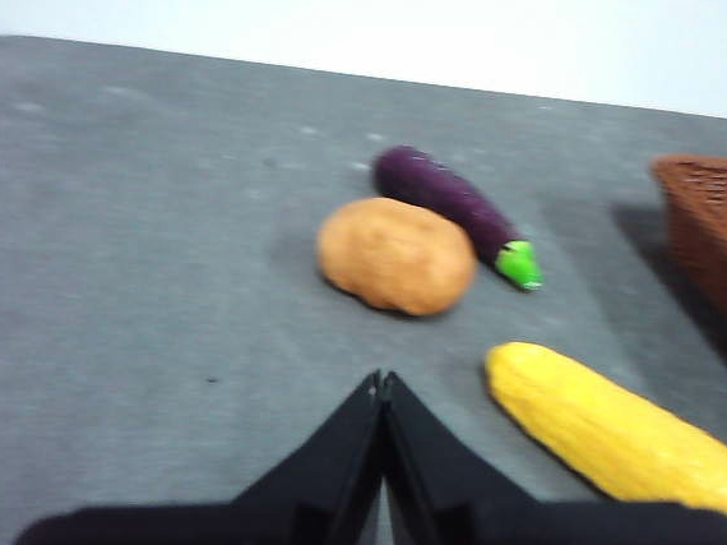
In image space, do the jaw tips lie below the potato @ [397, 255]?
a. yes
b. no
a
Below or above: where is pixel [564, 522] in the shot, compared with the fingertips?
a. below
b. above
a
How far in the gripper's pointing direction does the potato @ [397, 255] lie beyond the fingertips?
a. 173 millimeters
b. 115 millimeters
a
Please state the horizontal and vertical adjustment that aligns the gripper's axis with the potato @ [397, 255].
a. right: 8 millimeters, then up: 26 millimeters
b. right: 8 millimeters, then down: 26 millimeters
b
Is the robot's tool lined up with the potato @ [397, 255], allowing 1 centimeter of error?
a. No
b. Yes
a
